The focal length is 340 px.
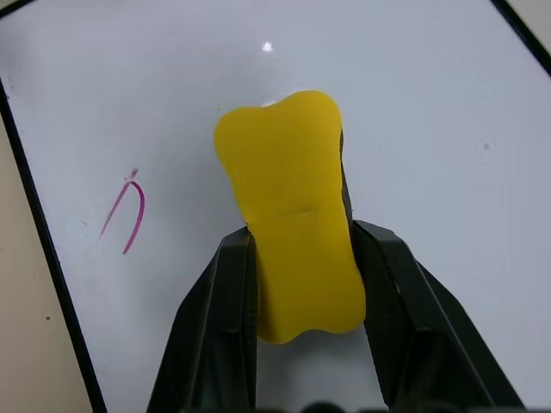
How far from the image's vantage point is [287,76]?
139mm

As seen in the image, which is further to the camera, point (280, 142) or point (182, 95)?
point (182, 95)

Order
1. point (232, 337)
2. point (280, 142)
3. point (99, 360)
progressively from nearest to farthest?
point (232, 337)
point (280, 142)
point (99, 360)

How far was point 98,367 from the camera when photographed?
125 mm

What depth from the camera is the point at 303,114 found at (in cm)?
9.0

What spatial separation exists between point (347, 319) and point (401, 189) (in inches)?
2.47

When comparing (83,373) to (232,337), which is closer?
(232,337)

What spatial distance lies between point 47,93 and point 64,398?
0.124m

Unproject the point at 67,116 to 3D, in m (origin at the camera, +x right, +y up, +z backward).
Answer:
(-0.088, 0.039, -0.145)

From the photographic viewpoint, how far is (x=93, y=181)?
0.456ft

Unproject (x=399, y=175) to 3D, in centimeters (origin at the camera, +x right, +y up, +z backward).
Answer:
(4.8, 1.2, -12.7)

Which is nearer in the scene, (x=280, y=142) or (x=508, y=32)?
(x=280, y=142)

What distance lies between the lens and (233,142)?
3.64 inches

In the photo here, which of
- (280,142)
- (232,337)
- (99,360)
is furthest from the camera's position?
(99,360)

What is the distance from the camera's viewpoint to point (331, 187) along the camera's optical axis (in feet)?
0.287

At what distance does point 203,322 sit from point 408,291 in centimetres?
4.0

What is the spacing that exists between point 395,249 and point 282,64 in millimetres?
97

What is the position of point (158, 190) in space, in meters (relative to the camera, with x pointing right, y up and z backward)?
(-0.045, 0.006, -0.136)

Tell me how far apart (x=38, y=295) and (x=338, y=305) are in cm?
11.8

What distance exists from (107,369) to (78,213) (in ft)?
0.201

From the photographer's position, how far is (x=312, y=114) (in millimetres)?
90

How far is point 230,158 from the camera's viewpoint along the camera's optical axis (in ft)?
0.303

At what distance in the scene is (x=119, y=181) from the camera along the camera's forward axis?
138 mm
